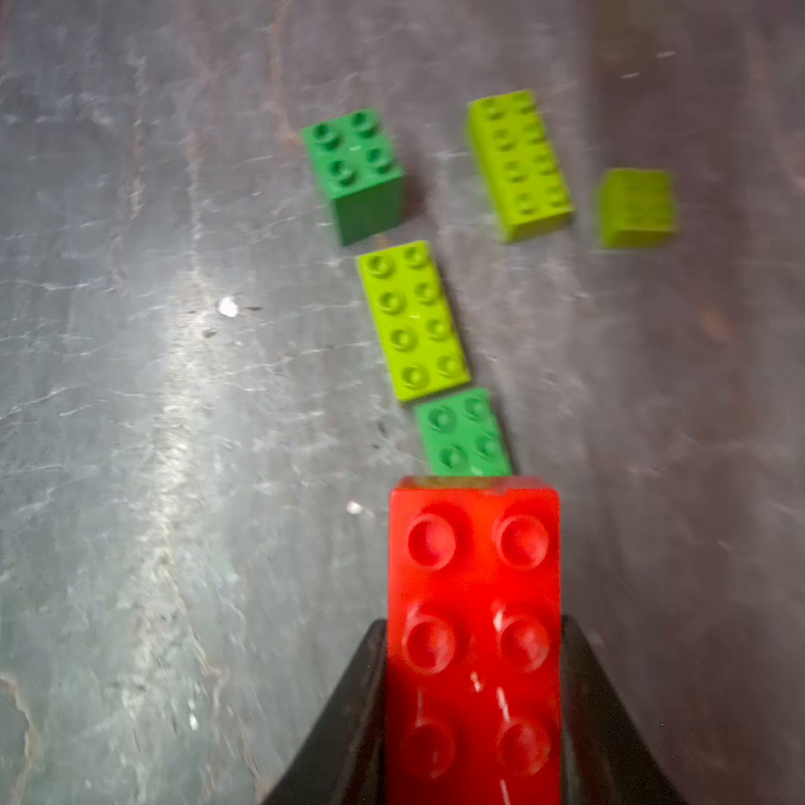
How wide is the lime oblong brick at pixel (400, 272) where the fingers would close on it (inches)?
About 1.3 inches, judging by the image.
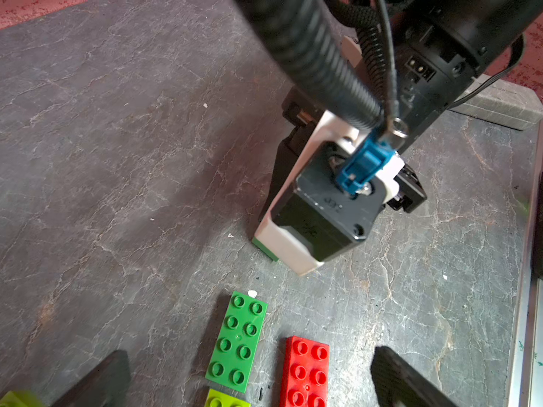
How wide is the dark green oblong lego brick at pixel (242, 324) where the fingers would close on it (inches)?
About 1.2 inches, judging by the image.
